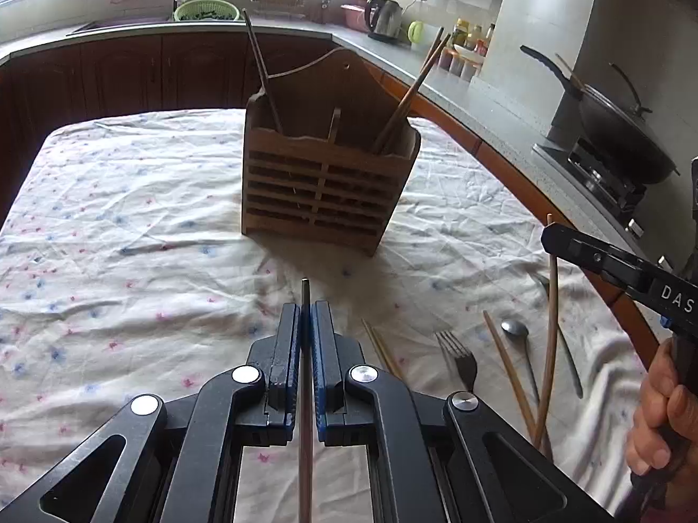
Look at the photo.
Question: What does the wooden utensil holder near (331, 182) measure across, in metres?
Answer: 0.147

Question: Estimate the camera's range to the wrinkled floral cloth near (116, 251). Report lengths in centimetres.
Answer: 28.1

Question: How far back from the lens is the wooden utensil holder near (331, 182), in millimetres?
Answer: 289

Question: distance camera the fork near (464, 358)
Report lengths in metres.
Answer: 0.256

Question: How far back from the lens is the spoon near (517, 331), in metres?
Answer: 0.278

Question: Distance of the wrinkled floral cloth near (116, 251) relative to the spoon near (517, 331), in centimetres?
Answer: 41.4

